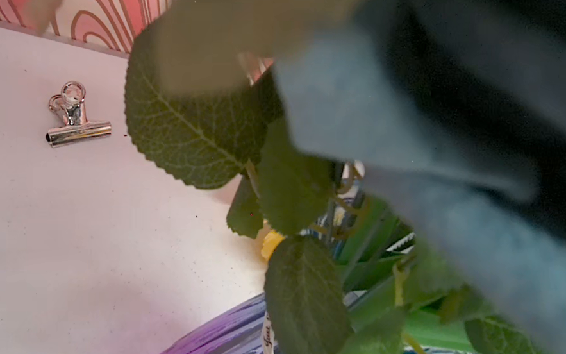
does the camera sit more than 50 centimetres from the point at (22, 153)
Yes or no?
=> No
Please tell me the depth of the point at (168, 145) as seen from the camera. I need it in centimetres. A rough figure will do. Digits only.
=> 11
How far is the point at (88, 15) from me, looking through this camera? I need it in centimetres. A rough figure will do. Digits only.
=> 51
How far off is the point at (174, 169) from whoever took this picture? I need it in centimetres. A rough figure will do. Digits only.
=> 11
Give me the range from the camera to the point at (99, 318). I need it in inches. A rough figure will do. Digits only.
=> 13
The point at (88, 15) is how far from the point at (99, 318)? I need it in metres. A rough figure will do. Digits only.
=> 0.36
